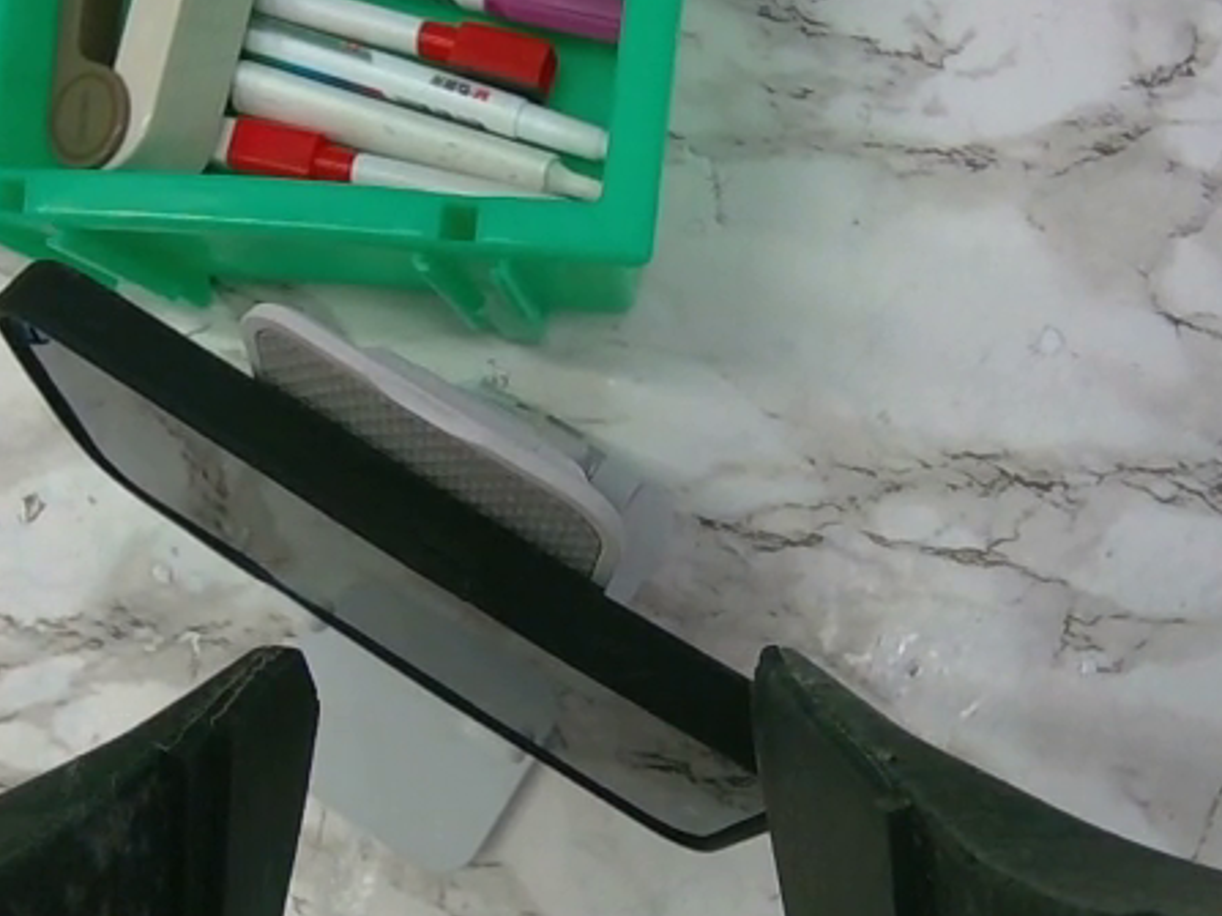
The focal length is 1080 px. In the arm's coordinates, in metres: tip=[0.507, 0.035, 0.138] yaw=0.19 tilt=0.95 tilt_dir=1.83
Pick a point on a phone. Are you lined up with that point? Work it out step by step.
Phone: pixel (455, 600)
Where the gripper would land if lowered vertically: (534, 670)
Gap right in the image ≈ -0.011 m
Gap up in the image ≈ 0.010 m
Image right, in the arm's axes = (cos(yaw), sin(yaw)) = (cos(0.19), sin(0.19)) = (0.982, 0.189)
Image up, in the arm's axes = (-sin(yaw), cos(yaw)) = (-0.189, 0.982)
Move = gap right × image right + gap up × image up = -0.011 × (0.982, 0.189) + 0.010 × (-0.189, 0.982) = (-0.013, 0.008) m
Target = tip + move = (0.507, 0.035) + (-0.013, 0.008) = (0.494, 0.043) m
Length of the move = √((-0.013)² + 0.008²) = 0.015 m
Lined up (within 0.02 m)? 0.015 < 0.02, so yes
